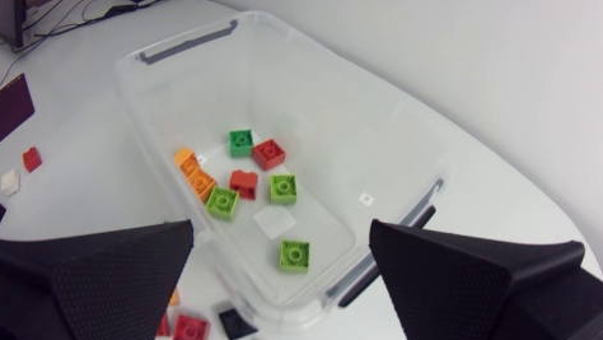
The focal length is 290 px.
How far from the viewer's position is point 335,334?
276 mm

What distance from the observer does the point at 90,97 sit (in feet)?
1.43

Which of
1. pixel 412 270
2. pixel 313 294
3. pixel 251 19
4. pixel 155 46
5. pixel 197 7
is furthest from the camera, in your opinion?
pixel 197 7

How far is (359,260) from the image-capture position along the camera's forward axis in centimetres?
15.6

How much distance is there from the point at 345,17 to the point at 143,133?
1.604ft

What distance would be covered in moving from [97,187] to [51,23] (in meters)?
0.86

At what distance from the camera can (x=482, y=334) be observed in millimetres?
43

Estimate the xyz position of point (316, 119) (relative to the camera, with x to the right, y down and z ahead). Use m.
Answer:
(0.016, -0.055, 0.310)

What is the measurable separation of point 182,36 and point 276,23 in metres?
0.10

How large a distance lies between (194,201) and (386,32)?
19.41 inches

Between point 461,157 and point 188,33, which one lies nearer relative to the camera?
point 188,33

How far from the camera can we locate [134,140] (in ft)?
1.28

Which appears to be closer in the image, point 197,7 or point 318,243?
point 318,243

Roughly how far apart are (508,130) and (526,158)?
7.3 cm

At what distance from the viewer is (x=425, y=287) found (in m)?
0.07

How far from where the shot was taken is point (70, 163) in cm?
34.8

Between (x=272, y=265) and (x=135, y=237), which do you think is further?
(x=272, y=265)

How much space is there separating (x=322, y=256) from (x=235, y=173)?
0.14m

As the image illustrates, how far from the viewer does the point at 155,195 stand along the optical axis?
13.57 inches

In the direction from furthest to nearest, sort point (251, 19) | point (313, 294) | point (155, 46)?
point (251, 19), point (155, 46), point (313, 294)

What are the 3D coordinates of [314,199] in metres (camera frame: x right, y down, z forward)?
(0.017, 0.038, 0.371)

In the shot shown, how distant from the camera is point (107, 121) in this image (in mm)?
407

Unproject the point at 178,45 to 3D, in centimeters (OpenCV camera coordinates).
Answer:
(-13.1, -13.3, 27.1)
